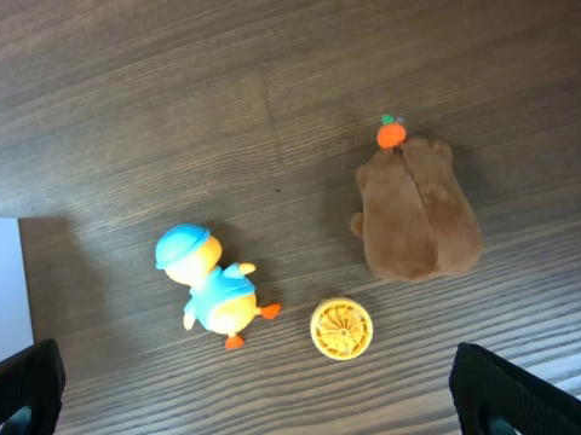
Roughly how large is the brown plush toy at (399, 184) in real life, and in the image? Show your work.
Physical span ≈ 12.2 cm
Edges: (380, 132), (433, 277)
Span in pixels = √((433 − 380)² + (277 − 132)²) = 154 px
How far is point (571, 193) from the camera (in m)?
0.34
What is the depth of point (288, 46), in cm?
36.8
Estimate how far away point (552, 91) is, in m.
0.34
